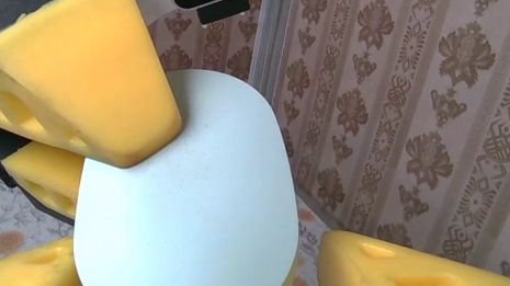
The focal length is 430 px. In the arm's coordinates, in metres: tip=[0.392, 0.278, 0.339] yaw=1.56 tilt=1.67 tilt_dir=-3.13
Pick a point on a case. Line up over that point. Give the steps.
Case: at (191, 212)
Where the gripper would land: (210, 253)
Gap right in the image ≈ -0.007 m
Gap up in the image ≈ -0.015 m, after correcting for the viewing angle (in raw pixels, the point is above the landing spot)
Image right, in the arm's axes = (cos(yaw), sin(yaw)) = (cos(1.56), sin(1.56)) = (0.011, 1.000)
Image up, in the arm's axes = (-sin(yaw), cos(yaw)) = (-1.000, 0.011)
Move = gap right × image right + gap up × image up = -0.007 × (0.011, 1.000) + (-0.015) × (-1.000, 0.011) = (0.015, -0.007) m
Target = tip + move = (0.392, 0.278) + (0.015, -0.007) = (0.407, 0.271) m
Distance to move = √(0.015² + (-0.007)²) = 0.017 m
Lined up before the move (within 0.02 m)? 0.017 < 0.02, so yes
